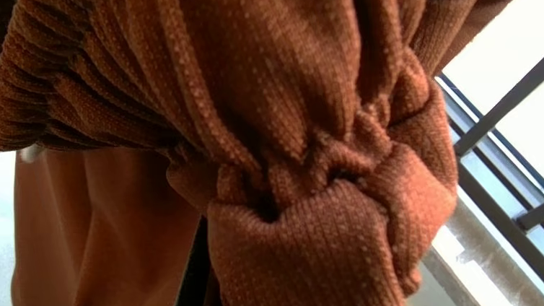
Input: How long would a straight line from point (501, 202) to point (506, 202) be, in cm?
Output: 0.6 centimetres
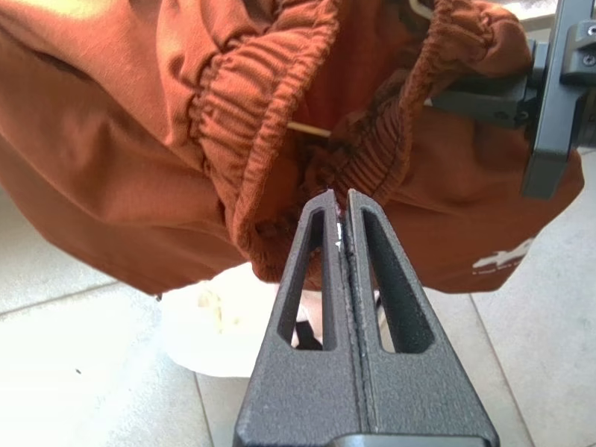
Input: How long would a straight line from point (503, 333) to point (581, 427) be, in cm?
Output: 24.9 centimetres
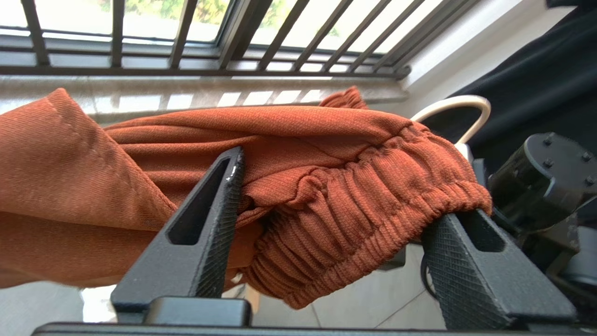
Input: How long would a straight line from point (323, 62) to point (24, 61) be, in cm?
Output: 82.4 centimetres
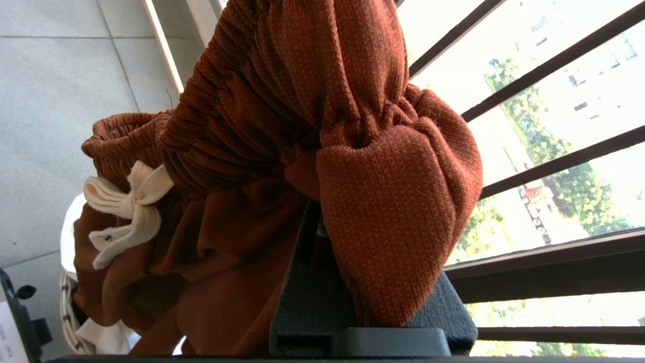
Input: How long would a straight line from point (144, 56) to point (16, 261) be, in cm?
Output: 70.8 centimetres
